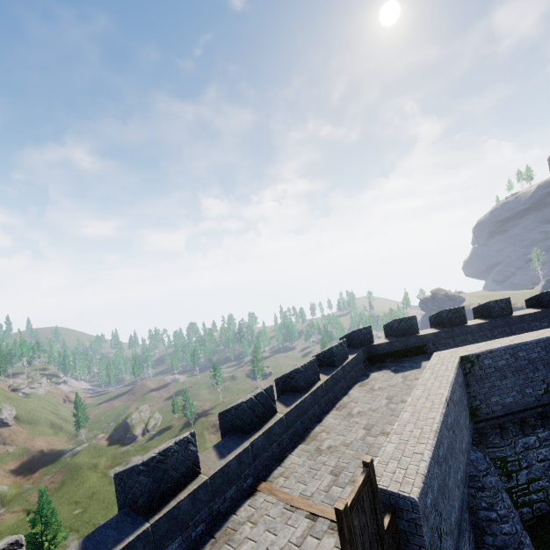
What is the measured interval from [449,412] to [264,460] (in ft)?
17.3

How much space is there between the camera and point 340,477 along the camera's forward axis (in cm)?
690

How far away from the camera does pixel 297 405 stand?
358 inches

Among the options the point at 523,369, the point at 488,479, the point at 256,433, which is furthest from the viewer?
the point at 523,369

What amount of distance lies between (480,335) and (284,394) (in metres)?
12.5

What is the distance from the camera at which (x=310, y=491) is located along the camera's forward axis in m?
6.62

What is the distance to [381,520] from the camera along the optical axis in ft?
14.3

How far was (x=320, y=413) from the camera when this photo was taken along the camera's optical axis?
10129mm

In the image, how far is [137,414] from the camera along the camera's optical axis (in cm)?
7655

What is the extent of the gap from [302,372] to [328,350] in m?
2.65

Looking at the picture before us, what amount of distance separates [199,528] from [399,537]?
391cm

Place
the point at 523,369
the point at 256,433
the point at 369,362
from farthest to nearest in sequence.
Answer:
the point at 369,362 > the point at 523,369 > the point at 256,433

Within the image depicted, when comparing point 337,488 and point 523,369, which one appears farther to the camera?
point 523,369

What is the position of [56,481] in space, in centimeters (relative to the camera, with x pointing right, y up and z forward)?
(-4492, -4295, 5709)

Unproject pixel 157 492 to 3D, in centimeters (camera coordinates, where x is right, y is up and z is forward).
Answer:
(-232, -433, 548)

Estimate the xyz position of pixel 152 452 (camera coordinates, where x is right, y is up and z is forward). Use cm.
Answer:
(-257, -378, 584)

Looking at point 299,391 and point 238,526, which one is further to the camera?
point 299,391

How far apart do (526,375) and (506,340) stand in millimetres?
1468

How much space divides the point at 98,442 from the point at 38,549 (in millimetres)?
48712

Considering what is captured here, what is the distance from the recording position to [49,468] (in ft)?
208

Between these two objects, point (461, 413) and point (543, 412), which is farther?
point (543, 412)

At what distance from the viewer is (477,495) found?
33.8 ft

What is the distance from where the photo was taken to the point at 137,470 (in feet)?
17.3
